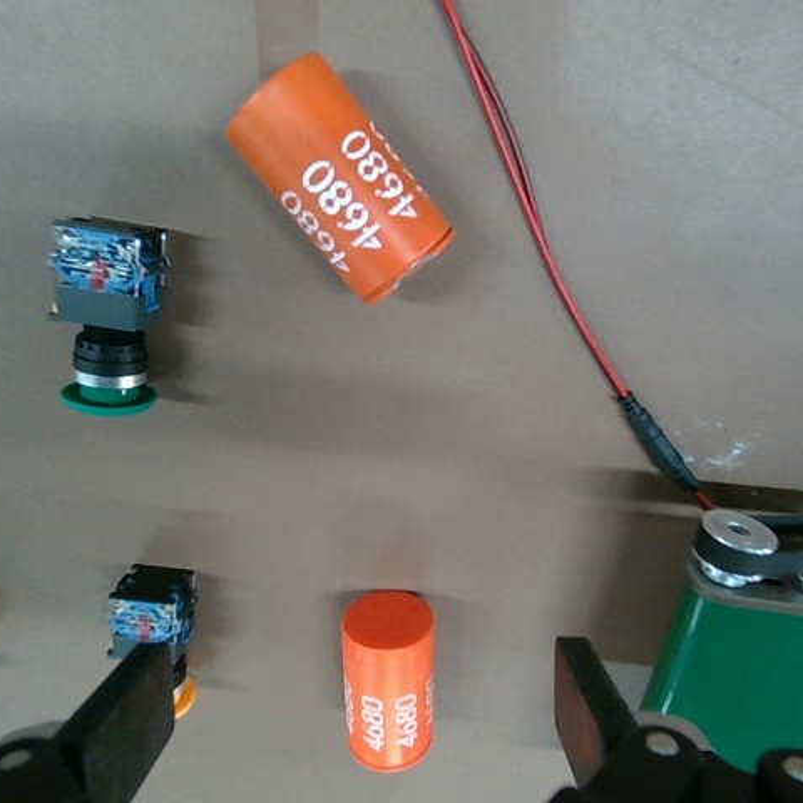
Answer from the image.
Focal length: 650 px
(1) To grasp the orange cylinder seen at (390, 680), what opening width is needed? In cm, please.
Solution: 4.4 centimeters
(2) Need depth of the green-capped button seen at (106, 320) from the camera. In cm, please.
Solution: 25.9 centimeters
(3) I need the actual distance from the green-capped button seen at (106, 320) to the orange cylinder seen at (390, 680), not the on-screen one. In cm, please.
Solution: 20.5 centimeters
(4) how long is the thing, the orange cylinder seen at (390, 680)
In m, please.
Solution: 0.091 meters
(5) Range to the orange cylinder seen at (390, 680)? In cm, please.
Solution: 30.6 centimeters
